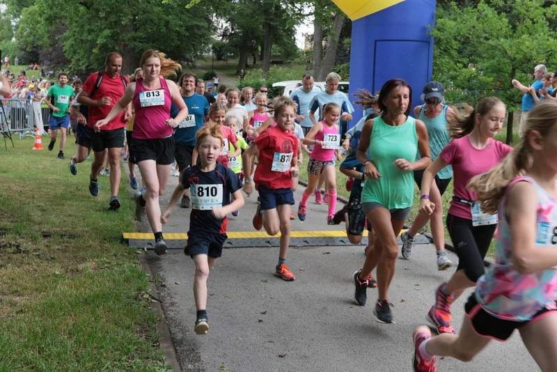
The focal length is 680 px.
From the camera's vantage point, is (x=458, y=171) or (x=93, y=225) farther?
(x=93, y=225)

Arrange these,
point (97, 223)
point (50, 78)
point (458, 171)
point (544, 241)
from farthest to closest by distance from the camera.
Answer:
1. point (50, 78)
2. point (97, 223)
3. point (458, 171)
4. point (544, 241)

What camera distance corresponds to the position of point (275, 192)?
7.04 metres

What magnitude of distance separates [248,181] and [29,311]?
311 cm

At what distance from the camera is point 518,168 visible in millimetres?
3113

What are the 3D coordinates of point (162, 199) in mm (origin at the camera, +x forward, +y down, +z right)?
(11906, 239, -2038)

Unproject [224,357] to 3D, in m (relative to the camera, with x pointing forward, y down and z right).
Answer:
(4.66, 1.18, -0.37)

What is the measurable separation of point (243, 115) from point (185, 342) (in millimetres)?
7591

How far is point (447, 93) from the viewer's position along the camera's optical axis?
1831cm

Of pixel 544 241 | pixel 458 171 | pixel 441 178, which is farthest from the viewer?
pixel 441 178

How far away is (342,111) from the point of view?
37.3ft

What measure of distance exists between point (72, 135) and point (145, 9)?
8742mm

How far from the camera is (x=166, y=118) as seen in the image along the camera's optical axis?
7586mm

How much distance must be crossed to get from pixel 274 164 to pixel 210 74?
168ft

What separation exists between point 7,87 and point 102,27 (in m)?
31.9

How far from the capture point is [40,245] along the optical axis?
292 inches

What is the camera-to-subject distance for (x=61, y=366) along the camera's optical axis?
4098 mm

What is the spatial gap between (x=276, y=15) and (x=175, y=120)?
5331cm

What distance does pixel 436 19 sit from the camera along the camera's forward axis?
615 inches

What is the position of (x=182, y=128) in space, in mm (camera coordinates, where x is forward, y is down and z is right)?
(10531, -893, -1500)

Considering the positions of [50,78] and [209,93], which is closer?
[209,93]

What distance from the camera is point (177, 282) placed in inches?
257
